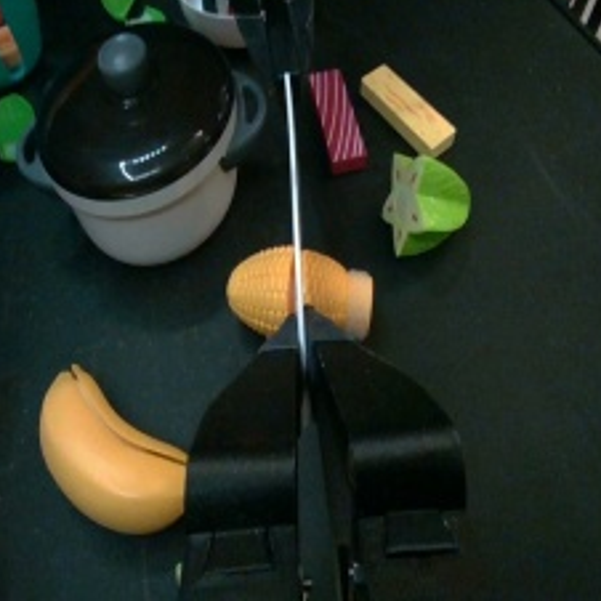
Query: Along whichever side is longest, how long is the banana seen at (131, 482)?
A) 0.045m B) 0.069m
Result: B
